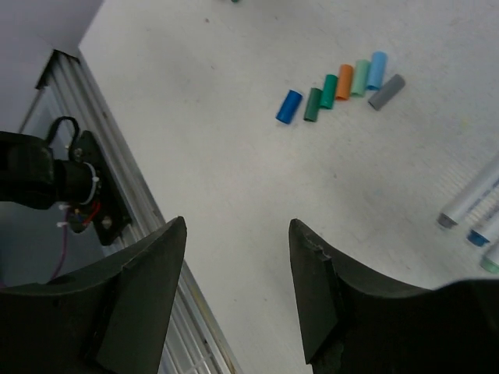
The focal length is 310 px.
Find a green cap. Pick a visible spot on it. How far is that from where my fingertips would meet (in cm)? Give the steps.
Where the fingertips would meet: at (236, 225), depth ~ 14.9 cm
Green cap: at (357, 91), depth ~ 26.6 cm
Ahead = object depth - fingertip depth = 26.6 - 14.9 = 11.7 cm
Right of the fingertips ~ 10.1 cm
Down from the fingertips ~ -10.4 cm
Total distance = sqrt(ahead**2 + right**2 + down**2) = sqrt(11.7**2 + 10.1**2 + (-10.4)**2) = 18.6 cm
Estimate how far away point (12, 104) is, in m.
0.629
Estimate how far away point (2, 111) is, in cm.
62.9
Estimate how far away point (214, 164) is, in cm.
36.1
